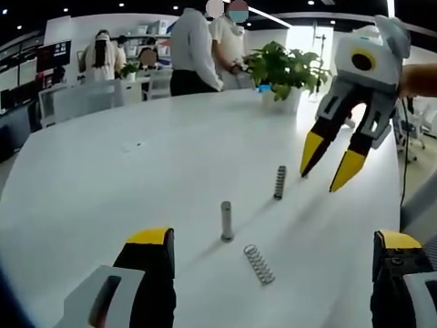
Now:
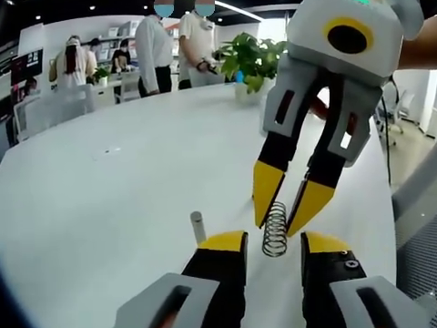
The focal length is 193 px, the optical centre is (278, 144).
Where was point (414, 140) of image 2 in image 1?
[435, 156]
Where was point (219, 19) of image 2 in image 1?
[248, 24]
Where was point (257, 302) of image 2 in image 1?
[268, 284]
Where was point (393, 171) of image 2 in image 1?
[409, 185]
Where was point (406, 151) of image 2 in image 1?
[426, 166]
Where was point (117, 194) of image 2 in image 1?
[149, 183]
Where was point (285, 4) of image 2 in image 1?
[313, 12]
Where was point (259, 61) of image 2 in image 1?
[287, 70]
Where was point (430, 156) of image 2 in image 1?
out of view
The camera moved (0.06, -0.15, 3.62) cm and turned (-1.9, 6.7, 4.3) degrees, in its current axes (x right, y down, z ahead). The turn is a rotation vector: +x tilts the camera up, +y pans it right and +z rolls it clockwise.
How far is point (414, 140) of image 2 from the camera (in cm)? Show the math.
Same point in image 1: (435, 156)
Lens distortion: too large to triangulate
Estimated depth ≈ 318.8 cm
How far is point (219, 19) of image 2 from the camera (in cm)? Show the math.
Same point in image 1: (248, 24)
Lens distortion: too large to triangulate
Estimated depth ≈ 528.1 cm
